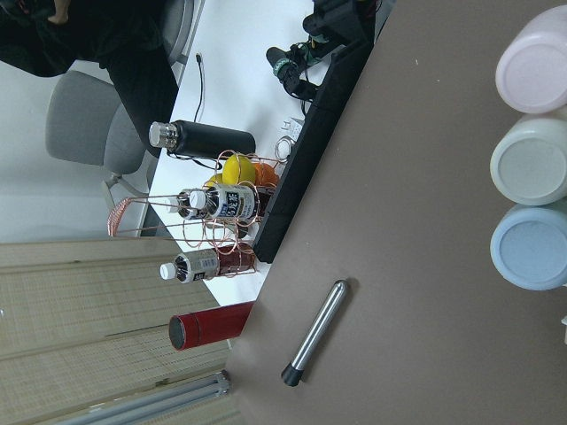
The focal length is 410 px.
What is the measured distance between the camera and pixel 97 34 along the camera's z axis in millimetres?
1203

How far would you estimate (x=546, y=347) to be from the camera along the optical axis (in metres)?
0.423

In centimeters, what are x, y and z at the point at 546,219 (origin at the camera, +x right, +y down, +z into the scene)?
(18.2, 0.3, 28.5)

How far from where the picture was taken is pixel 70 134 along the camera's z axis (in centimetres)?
174.6

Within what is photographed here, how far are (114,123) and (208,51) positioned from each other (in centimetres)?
93.1

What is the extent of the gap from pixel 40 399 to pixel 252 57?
1091 mm

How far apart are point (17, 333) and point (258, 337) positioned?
1.033 metres

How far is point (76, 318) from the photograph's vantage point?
1505mm

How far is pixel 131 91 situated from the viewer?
1.248 m

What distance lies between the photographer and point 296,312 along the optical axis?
686mm

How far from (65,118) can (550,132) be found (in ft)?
5.960

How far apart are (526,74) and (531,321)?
0.269m

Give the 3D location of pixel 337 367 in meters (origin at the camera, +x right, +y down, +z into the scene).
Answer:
(0.080, 0.232, 0.623)

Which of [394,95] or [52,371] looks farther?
[52,371]

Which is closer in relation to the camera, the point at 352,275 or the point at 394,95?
the point at 394,95

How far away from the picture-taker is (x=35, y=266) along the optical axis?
5.439 feet

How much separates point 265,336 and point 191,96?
0.706 m

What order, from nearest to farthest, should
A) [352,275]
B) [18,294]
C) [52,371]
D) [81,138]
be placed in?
[352,275] < [52,371] < [18,294] < [81,138]

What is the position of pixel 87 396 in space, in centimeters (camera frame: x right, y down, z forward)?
(-57.7, 53.2, 120.5)

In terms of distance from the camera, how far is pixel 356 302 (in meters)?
0.597

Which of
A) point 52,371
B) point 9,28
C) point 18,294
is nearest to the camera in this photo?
point 9,28

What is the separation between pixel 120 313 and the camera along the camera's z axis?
160.5cm

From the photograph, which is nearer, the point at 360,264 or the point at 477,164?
the point at 477,164
